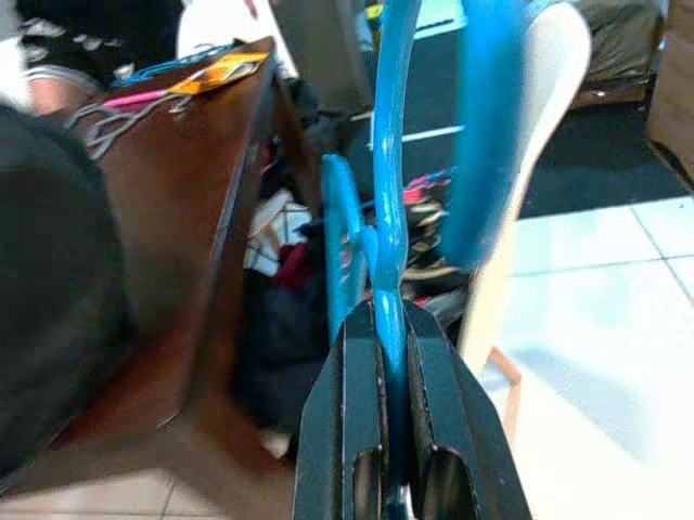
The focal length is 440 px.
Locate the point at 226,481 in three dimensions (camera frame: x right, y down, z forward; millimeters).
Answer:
(-73, 137, 267)

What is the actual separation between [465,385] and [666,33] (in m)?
1.415

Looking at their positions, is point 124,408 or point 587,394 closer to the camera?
point 124,408

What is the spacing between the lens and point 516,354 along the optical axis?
0.949 metres

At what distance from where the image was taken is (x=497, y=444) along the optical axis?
67 millimetres

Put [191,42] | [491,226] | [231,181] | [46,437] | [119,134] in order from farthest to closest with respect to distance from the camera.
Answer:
[191,42], [119,134], [231,181], [46,437], [491,226]

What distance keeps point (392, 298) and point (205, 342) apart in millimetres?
193

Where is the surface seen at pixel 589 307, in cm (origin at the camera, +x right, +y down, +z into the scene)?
(53.9, 11.7, 98.3)

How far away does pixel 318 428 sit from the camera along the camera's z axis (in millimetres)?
69

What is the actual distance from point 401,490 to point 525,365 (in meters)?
0.948

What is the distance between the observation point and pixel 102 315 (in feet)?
0.785

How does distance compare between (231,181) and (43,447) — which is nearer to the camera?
(43,447)

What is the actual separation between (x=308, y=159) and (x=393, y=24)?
0.841m

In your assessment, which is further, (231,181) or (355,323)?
(231,181)

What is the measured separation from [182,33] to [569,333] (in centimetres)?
118.1

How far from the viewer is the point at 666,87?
114.4cm

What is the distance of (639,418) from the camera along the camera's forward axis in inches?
31.27

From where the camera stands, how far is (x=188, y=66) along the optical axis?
77.1 centimetres

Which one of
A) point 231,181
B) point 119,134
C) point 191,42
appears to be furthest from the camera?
point 191,42

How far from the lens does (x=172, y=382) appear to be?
0.230m

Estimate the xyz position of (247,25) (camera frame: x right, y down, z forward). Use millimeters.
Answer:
(-241, -555, 1065)

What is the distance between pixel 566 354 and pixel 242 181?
808 millimetres

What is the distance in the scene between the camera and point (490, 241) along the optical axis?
0.066 metres
